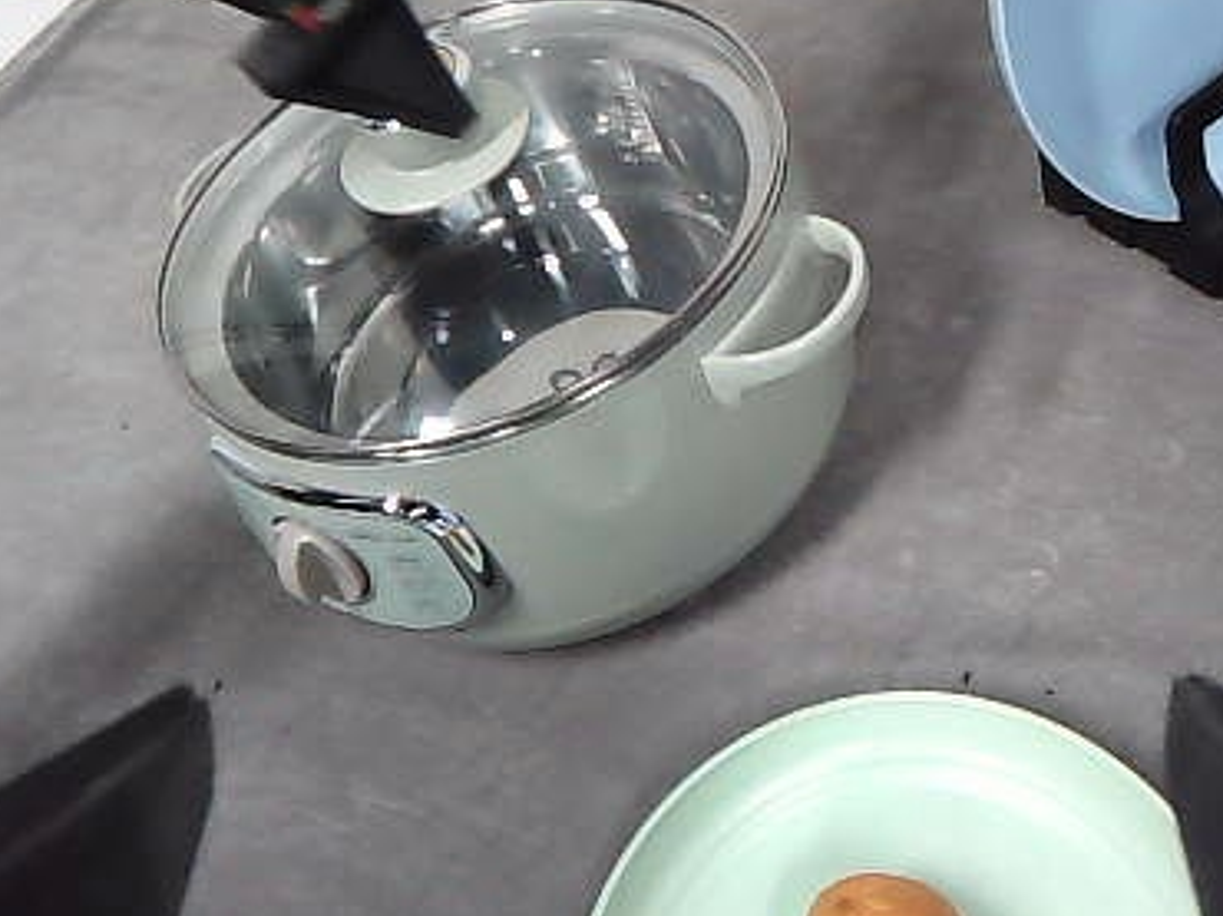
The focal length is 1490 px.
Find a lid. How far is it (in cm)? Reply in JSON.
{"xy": [378, 292], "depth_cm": 62.8}
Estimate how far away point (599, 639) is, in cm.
57.1
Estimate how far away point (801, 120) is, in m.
0.744
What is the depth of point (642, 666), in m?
0.558
